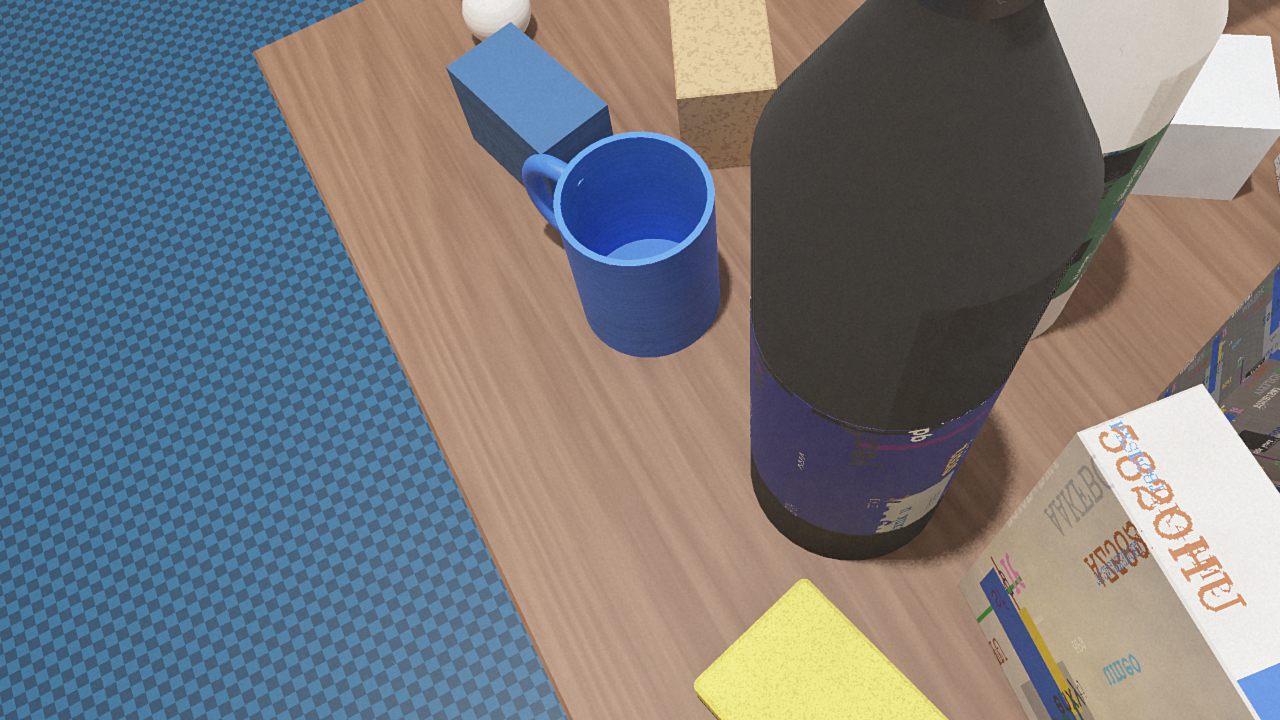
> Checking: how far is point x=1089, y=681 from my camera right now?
33.3 centimeters
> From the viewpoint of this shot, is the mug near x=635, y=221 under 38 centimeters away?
nope
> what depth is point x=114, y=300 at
136.2 centimeters
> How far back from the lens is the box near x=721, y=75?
49.6 centimeters
